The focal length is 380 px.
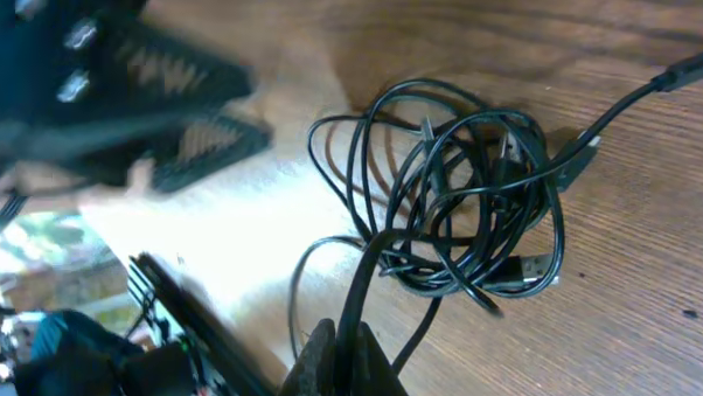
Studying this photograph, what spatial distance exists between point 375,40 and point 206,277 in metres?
0.314

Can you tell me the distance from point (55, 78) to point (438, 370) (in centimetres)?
23.8

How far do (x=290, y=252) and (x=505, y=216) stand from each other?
19.0cm

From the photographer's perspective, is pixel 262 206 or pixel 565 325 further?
pixel 262 206

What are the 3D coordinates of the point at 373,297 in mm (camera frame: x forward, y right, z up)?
(258, 15, -68)

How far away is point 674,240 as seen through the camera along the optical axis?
0.150 metres

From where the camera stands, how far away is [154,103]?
144 mm

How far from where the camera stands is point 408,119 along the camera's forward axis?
224 millimetres

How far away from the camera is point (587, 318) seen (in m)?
0.173

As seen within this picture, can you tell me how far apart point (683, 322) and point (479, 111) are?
0.120 metres

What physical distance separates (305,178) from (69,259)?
2.623 m

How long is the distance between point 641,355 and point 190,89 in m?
0.219

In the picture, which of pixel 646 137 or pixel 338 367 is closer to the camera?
pixel 338 367

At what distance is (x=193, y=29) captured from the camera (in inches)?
14.65

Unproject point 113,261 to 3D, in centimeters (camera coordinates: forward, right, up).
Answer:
(244.3, -155.2, -41.2)

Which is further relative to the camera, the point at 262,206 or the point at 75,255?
the point at 75,255

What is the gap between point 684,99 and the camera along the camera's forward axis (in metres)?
0.143

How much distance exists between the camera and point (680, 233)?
149 millimetres

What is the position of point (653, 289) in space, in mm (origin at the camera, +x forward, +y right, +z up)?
(156, 125, -38)

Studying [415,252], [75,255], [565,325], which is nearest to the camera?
[565,325]

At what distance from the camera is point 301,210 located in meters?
0.296

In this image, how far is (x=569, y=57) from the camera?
0.546ft

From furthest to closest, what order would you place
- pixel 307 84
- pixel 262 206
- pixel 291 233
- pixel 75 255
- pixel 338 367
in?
1. pixel 75 255
2. pixel 262 206
3. pixel 291 233
4. pixel 307 84
5. pixel 338 367
